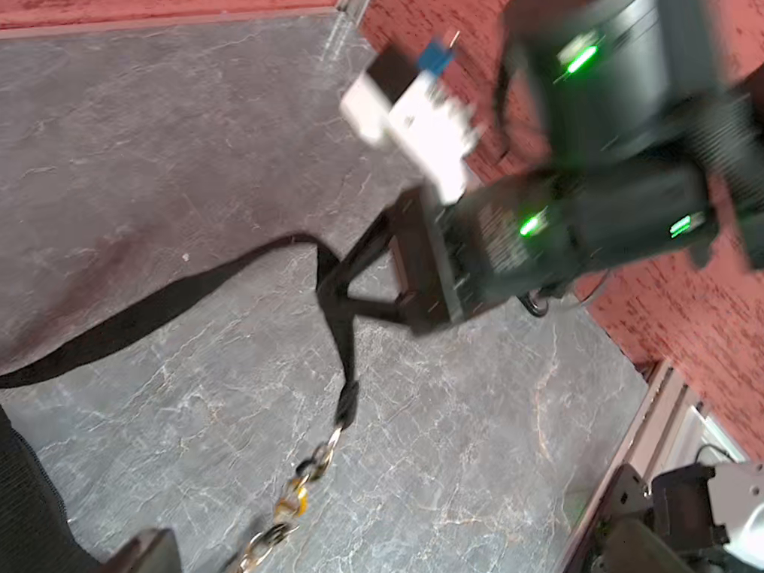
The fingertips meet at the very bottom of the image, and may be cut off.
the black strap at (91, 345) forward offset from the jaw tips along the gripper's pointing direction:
262 mm
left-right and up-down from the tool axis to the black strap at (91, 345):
231 mm left, 144 mm down
